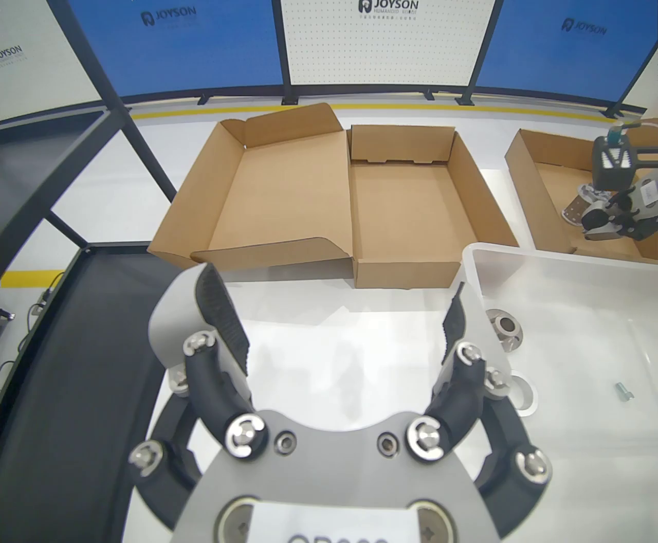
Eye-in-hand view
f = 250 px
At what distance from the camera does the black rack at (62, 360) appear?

48.6 cm.

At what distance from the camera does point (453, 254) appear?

38.3 cm.

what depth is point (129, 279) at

58.9 cm.

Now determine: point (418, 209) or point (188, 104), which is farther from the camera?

Point (188, 104).

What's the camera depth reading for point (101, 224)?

112.5 cm.

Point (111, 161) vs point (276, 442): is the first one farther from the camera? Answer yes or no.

Yes.

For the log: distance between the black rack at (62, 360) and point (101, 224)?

92.1 cm.

